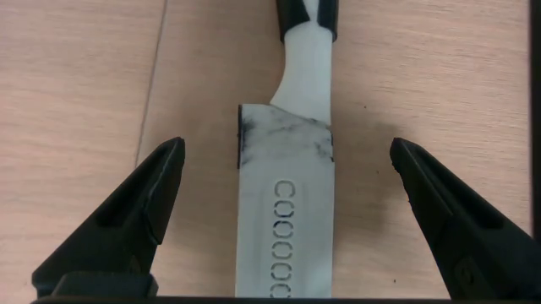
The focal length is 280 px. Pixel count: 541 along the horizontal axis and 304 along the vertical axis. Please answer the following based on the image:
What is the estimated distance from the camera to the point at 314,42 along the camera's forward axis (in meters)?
0.14

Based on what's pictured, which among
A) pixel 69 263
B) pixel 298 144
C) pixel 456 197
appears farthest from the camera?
pixel 298 144

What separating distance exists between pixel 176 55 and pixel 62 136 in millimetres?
76

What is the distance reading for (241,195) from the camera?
0.13m

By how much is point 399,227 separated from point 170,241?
12.0 centimetres

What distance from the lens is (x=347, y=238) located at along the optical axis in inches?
5.62

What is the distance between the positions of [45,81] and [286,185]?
0.14 m

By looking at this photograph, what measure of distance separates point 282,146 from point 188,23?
0.09 meters

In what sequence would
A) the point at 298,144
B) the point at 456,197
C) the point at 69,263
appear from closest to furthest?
the point at 69,263
the point at 456,197
the point at 298,144

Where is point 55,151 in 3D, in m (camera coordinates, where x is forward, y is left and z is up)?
(0.146, 0.114, -0.001)

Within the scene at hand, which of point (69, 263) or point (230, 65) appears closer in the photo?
point (69, 263)

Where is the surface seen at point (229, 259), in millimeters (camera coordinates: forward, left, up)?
(140, 20, -56)

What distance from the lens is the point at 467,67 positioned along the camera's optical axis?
159mm

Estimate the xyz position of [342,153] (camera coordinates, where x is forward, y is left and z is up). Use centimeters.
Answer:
(14.7, -3.9, -0.2)

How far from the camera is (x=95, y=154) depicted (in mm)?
147

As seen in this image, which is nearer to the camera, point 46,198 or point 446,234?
point 446,234

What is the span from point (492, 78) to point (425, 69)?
4.0 centimetres

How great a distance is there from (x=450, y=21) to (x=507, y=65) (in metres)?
0.04

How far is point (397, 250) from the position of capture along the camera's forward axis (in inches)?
5.64

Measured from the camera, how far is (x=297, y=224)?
126 mm

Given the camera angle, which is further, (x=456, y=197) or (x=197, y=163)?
(x=197, y=163)

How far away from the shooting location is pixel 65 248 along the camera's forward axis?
0.07 metres

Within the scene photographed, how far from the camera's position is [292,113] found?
13.6 cm
